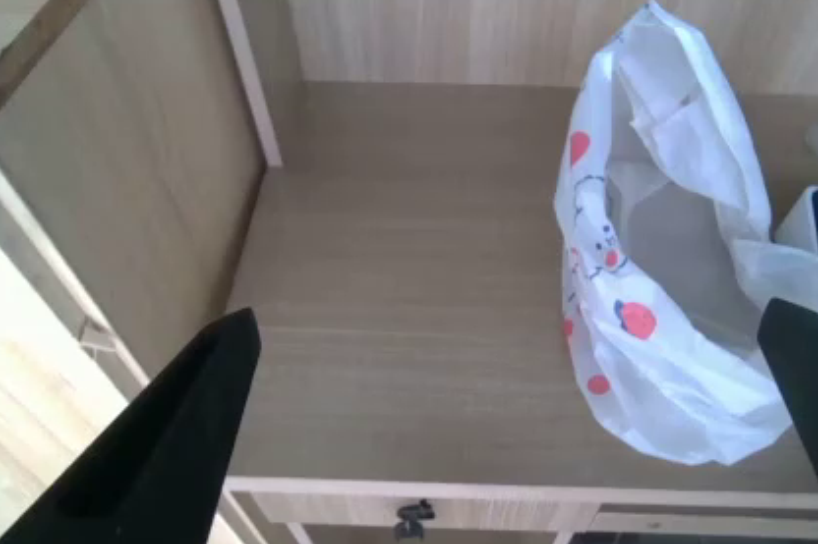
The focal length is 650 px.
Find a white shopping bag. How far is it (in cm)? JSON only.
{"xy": [663, 205], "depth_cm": 61.1}
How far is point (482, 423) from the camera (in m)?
0.49
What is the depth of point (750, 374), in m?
0.41
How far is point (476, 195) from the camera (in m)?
0.63
